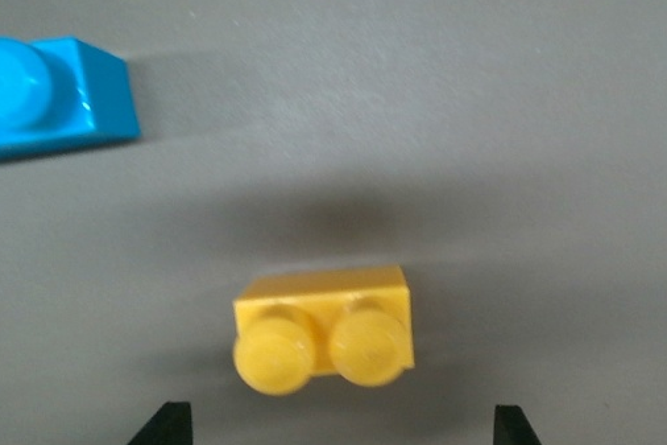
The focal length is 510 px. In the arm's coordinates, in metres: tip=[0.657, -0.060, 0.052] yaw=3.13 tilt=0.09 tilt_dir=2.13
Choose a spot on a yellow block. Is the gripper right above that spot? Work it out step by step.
Yellow block: pixel (315, 322)
Where the gripper would land: (347, 344)
Error right in the picture ≈ -0.010 m
Error up in the picture ≈ 0.023 m
Picture right, in the arm's axes = (cos(yaw), sin(yaw)) = (cos(3.13), sin(3.13)) = (-1.000, 0.012)
Picture up, in the arm's axes = (-sin(yaw), cos(yaw)) = (-0.012, -1.000)
Move = error right × picture right + error up × picture up = -0.010 × (-1.000, 0.012) + 0.023 × (-0.012, -1.000) = (0.010, -0.023) m
Goal = tip + move = (0.657, -0.060) + (0.010, -0.023) = (0.667, -0.083) m
Distance to move = √(0.010² + (-0.023)²) = 0.025 m
Lined up (within 0.02 m)? 0.025 ≥ 0.02, so no
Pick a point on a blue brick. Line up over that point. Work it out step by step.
Blue brick: pixel (40, 97)
Where the gripper would land: (347, 344)
Error right in the picture ≈ -0.088 m
Error up in the picture ≈ 0.102 m
Picture right, in the arm's axes = (cos(yaw), sin(yaw)) = (cos(3.13), sin(3.13)) = (-1.000, 0.012)
Picture up, in the arm's axes = (-sin(yaw), cos(yaw)) = (-0.012, -1.000)
Move = error right × picture right + error up × picture up = -0.088 × (-1.000, 0.012) + 0.102 × (-0.012, -1.000) = (0.087, -0.103) m
Goal = tip + move = (0.657, -0.060) + (0.087, -0.103) = (0.744, -0.163) m
Distance to move = √(0.087² + (-0.103)²) = 0.135 m
Lined up to begin with (within 0.02 m)? 0.135 ≥ 0.02, so no
